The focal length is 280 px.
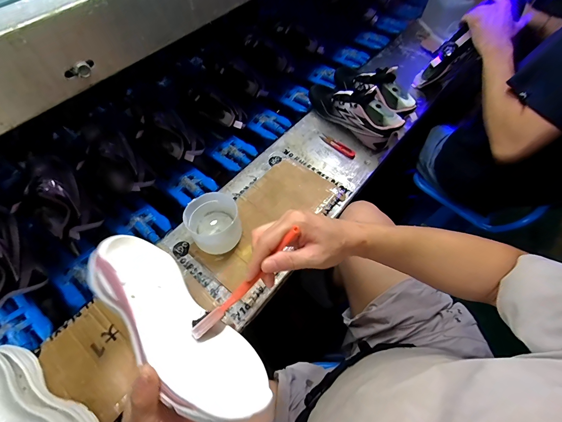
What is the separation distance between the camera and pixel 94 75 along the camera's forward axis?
328mm

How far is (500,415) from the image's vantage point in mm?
219

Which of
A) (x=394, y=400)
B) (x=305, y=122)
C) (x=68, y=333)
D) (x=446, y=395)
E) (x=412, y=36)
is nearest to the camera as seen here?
(x=446, y=395)

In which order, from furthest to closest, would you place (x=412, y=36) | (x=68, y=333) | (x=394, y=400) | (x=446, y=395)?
(x=412, y=36), (x=68, y=333), (x=394, y=400), (x=446, y=395)

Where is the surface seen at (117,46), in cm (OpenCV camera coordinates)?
(-19.4, -19.4, 33.2)

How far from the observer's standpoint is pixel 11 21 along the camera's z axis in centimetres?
25.5

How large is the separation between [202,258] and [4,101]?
0.35m

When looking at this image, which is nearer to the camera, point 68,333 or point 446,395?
point 446,395

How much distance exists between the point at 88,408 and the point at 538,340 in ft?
1.88

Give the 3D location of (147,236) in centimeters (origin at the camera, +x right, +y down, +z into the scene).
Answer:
(-27.9, 5.4, 58.5)

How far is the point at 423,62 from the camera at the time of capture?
33.55 inches

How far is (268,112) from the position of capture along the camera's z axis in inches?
30.63

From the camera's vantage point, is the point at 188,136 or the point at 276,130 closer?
the point at 188,136

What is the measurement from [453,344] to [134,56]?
0.64m

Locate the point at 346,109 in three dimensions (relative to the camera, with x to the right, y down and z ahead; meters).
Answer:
(0.155, -0.239, 0.659)

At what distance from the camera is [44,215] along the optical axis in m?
0.55

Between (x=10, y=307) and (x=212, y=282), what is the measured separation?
0.39 metres

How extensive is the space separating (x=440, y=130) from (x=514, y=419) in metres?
0.88

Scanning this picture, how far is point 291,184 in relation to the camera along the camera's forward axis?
610mm

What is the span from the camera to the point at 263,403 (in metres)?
0.26

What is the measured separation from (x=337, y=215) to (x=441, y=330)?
275 mm

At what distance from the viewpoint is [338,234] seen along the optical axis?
1.083 feet
